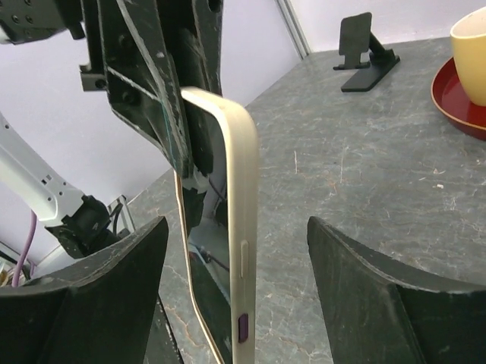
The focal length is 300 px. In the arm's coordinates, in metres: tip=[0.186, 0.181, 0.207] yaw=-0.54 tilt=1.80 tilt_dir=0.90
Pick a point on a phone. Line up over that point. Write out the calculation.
Phone: at (237, 250)
Going straight down, the gripper lands at: (237, 224)
Error right in the picture: about 0.010 m
Error up in the picture: about -0.036 m
Picture right, in the arm's axes = (cos(yaw), sin(yaw)) = (cos(-0.54), sin(-0.54)) = (0.858, -0.514)
Picture up, in the arm's axes = (-sin(yaw), cos(yaw)) = (0.514, 0.858)
Move = error right * picture right + error up * picture up = 0.010 * (0.858, -0.514) + (-0.036) * (0.514, 0.858) = (-0.010, -0.036) m
Goal = tip + move = (0.186, 0.181) + (-0.010, -0.036) = (0.176, 0.145) m
Length of the move = sqrt((-0.010)^2 + (-0.036)^2) = 0.037 m
Lined up to begin with (within 0.02 m)? 0.037 >= 0.02, so no
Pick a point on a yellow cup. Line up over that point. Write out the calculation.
Yellow cup: at (471, 45)
Going straight down, the gripper lands at: (237, 224)
Error right in the picture: about 0.255 m
Error up in the picture: about 0.255 m
Picture right, in the arm's axes = (cos(yaw), sin(yaw)) = (cos(-0.54), sin(-0.54)) = (0.858, -0.514)
Picture up, in the arm's axes = (-sin(yaw), cos(yaw)) = (0.514, 0.858)
Move = error right * picture right + error up * picture up = 0.255 * (0.858, -0.514) + 0.255 * (0.514, 0.858) = (0.350, 0.088) m
Goal = tip + move = (0.186, 0.181) + (0.350, 0.088) = (0.536, 0.269) m
Length of the move = sqrt(0.350^2 + 0.088^2) = 0.361 m
Lined up to begin with (within 0.02 m)? 0.361 >= 0.02, so no
